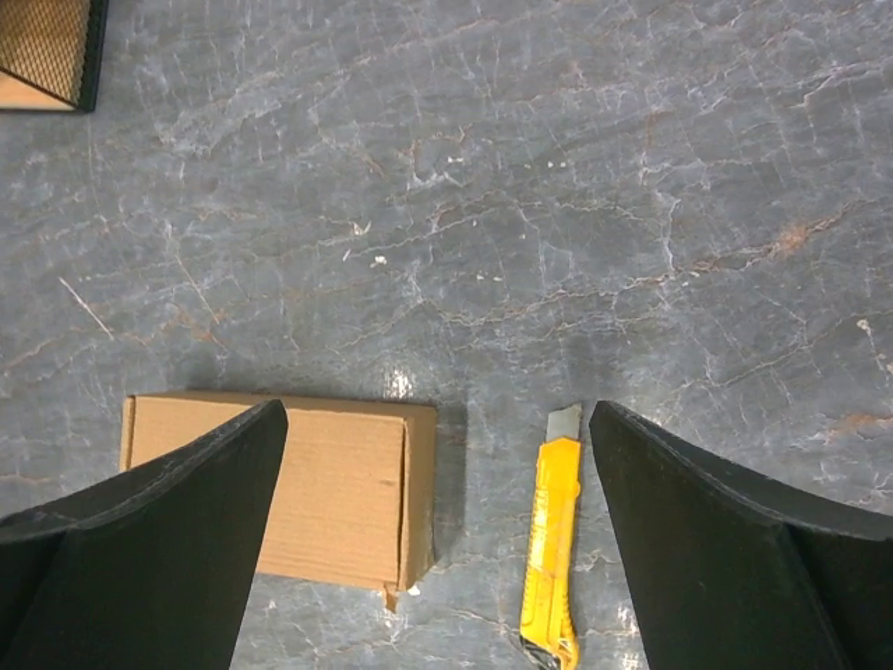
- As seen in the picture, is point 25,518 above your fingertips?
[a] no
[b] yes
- [a]
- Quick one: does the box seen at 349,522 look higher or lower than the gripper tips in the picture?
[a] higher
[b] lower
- [b]
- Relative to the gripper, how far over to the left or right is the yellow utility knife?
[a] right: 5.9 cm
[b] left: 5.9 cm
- [a]
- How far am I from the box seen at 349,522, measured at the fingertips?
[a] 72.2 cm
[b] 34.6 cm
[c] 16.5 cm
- [c]
